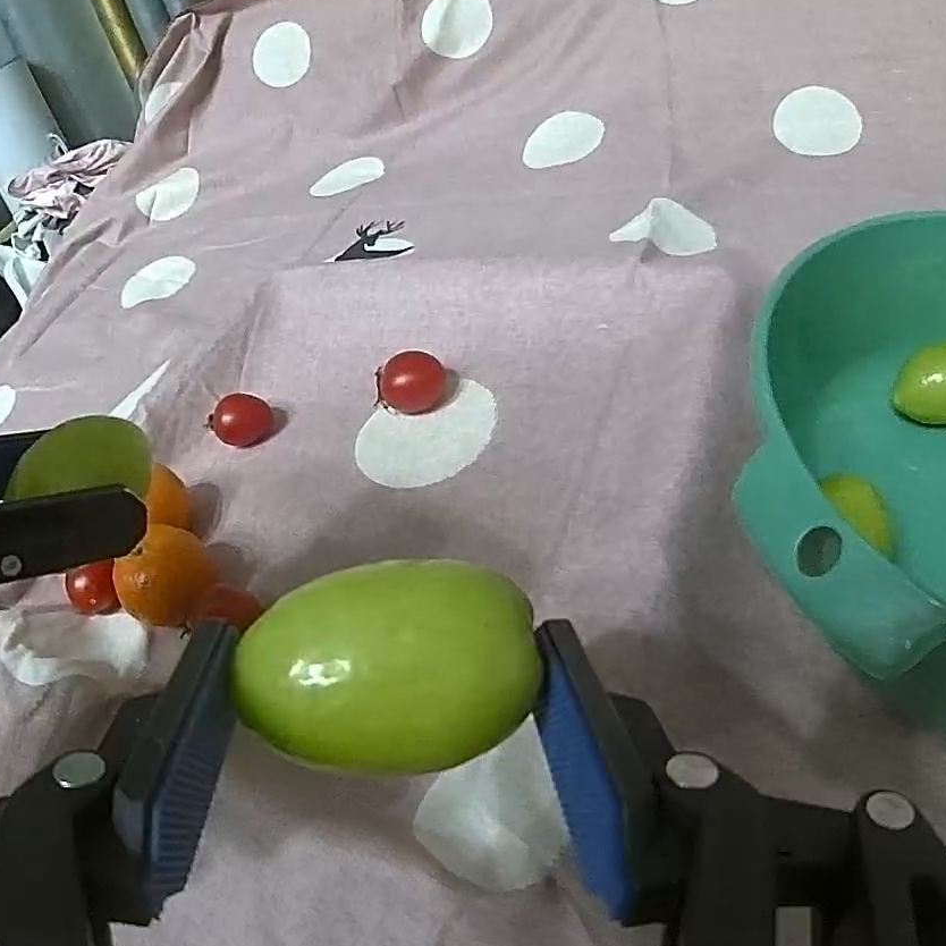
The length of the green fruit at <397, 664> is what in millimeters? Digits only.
49
